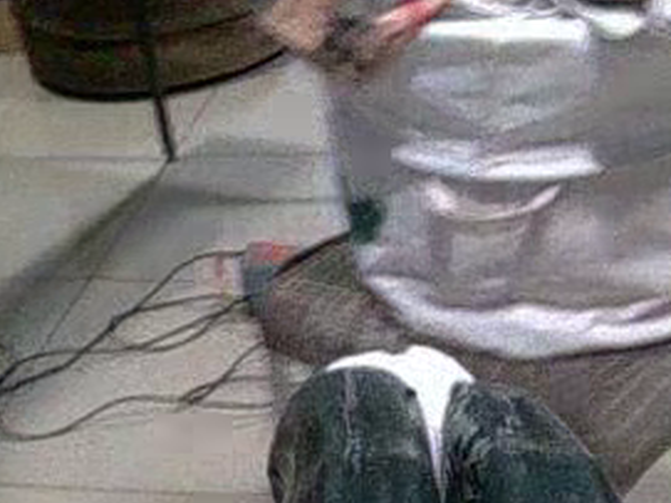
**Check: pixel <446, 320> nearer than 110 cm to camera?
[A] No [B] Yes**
[B]

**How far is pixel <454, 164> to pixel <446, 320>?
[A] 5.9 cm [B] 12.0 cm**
[B]

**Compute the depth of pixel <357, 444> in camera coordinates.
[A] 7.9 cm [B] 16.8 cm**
[A]

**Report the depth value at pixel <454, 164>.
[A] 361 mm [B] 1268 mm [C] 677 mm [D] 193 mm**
[C]

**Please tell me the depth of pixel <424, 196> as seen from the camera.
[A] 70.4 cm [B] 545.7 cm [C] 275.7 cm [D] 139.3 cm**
[A]

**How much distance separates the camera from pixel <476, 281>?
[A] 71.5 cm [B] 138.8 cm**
[A]

